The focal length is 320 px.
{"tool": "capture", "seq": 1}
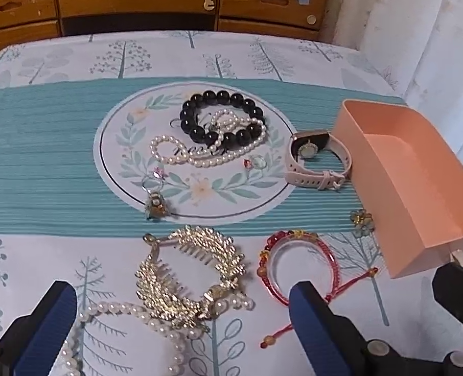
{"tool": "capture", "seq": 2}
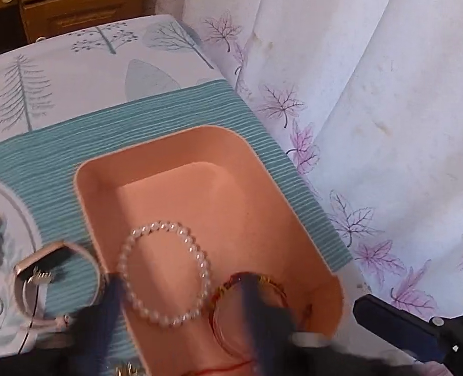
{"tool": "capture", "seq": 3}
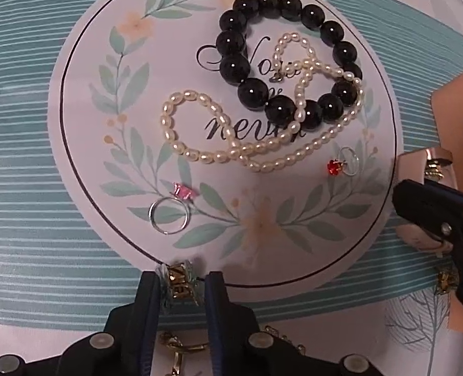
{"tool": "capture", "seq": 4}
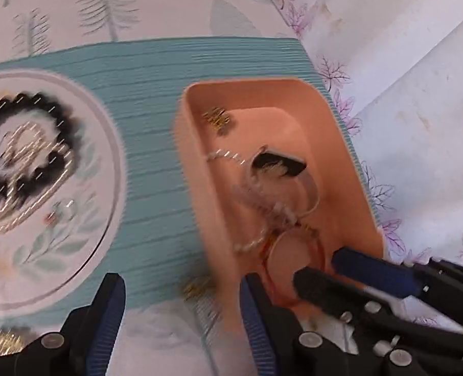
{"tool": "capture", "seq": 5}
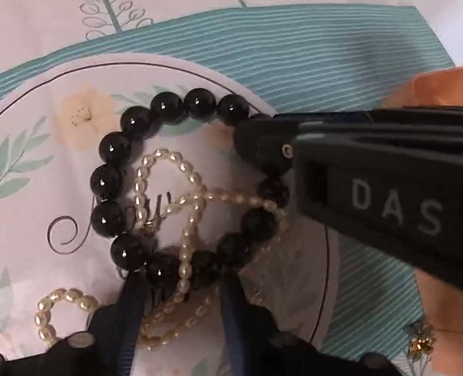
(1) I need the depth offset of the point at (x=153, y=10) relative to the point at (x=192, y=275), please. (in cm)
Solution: 3.3 centimeters
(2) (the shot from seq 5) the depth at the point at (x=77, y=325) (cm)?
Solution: 11.1 centimeters
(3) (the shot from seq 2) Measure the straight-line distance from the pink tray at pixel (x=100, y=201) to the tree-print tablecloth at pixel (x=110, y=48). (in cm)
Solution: 22.2 centimeters
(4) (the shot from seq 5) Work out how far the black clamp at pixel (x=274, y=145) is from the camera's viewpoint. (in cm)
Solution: 11.5 centimeters
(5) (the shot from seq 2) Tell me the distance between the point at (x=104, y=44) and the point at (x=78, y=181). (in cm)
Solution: 23.8 centimeters
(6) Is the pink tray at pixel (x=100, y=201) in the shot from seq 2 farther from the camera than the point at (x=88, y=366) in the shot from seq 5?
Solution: yes
